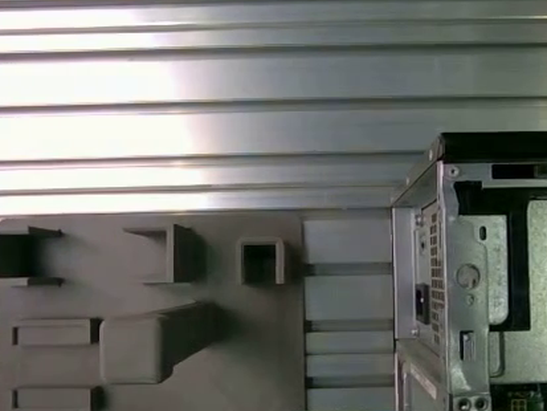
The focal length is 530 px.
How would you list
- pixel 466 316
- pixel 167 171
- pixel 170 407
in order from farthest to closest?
pixel 167 171, pixel 170 407, pixel 466 316

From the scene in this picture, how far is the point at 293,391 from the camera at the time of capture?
35.7cm

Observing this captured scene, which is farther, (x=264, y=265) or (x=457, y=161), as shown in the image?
(x=264, y=265)

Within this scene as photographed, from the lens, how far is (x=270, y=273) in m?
0.360

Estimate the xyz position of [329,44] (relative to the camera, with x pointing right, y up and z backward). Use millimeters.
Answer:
(41, 117, -393)

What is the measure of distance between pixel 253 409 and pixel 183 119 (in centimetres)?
21.3

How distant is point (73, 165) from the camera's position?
40.3 centimetres

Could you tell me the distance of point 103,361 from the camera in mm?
233

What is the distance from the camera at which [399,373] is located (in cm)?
33.7

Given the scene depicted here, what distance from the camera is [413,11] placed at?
15.30 inches

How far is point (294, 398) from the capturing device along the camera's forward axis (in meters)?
0.357

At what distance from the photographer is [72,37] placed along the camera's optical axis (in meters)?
0.414

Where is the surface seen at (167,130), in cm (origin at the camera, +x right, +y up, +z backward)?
(-7.6, 5.4, -39.8)

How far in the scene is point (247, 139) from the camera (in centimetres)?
39.0

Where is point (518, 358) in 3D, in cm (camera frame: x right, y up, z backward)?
(10.0, -6.2, -20.2)

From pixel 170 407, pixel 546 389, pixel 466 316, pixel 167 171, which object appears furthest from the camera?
pixel 167 171

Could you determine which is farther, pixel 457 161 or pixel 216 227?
pixel 216 227

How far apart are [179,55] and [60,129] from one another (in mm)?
103

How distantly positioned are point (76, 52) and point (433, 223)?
0.955ft

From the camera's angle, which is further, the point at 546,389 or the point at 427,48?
the point at 427,48

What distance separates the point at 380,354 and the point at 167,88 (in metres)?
0.247

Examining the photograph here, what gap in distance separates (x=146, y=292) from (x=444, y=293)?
23.8cm

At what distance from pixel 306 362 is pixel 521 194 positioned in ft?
0.702
